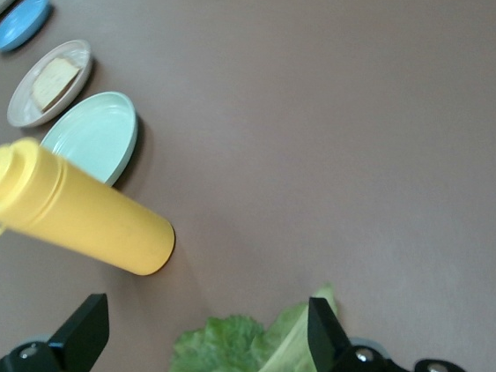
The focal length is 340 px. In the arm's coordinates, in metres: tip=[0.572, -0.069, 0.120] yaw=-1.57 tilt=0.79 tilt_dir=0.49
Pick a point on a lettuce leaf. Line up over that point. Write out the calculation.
Lettuce leaf: pixel (233, 354)
Where the gripper would land: (283, 334)
Offset right in the picture ≈ -0.043 m
Offset up in the picture ≈ -0.011 m
Picture right, in the arm's axes = (cos(yaw), sin(yaw)) = (cos(-1.57), sin(-1.57)) = (0.001, -1.000)
Picture up, in the arm's axes = (-sin(yaw), cos(yaw)) = (1.000, 0.001)
Move = offset right × picture right + offset up × picture up = -0.043 × (0.001, -1.000) + (-0.011) × (1.000, 0.001) = (-0.011, 0.043) m
Goal = tip + move = (0.572, -0.069) + (-0.011, 0.043) = (0.561, -0.026) m
Distance to move = √((-0.011)² + 0.043²) = 0.044 m
Lined up already (within 0.02 m)? 0.044 ≥ 0.02, so no
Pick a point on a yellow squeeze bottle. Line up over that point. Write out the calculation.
Yellow squeeze bottle: pixel (29, 191)
Where the gripper would land: (283, 334)
Offset right in the picture ≈ -0.120 m
Offset up in the picture ≈ 0.077 m
Picture right, in the arm's axes = (cos(yaw), sin(yaw)) = (cos(-1.57), sin(-1.57)) = (0.001, -1.000)
Picture up, in the arm's axes = (-sin(yaw), cos(yaw)) = (1.000, 0.001)
Move = offset right × picture right + offset up × picture up = -0.120 × (0.001, -1.000) + 0.077 × (1.000, 0.001) = (0.077, 0.120) m
Goal = tip + move = (0.572, -0.069) + (0.077, 0.120) = (0.649, 0.051) m
Distance to move = √(0.077² + 0.120²) = 0.143 m
Lined up already (within 0.02 m)? 0.143 ≥ 0.02, so no
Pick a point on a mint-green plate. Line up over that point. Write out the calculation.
Mint-green plate: pixel (95, 135)
Where the gripper would land: (283, 334)
Offset right in the picture ≈ -0.263 m
Offset up in the picture ≈ 0.286 m
Picture right, in the arm's axes = (cos(yaw), sin(yaw)) = (cos(-1.57), sin(-1.57)) = (0.001, -1.000)
Picture up, in the arm's axes = (-sin(yaw), cos(yaw)) = (1.000, 0.001)
Move = offset right × picture right + offset up × picture up = -0.263 × (0.001, -1.000) + 0.286 × (1.000, 0.001) = (0.286, 0.263) m
Goal = tip + move = (0.572, -0.069) + (0.286, 0.263) = (0.858, 0.194) m
Distance to move = √(0.286² + 0.263²) = 0.389 m
Lined up already (within 0.02 m)? 0.389 ≥ 0.02, so no
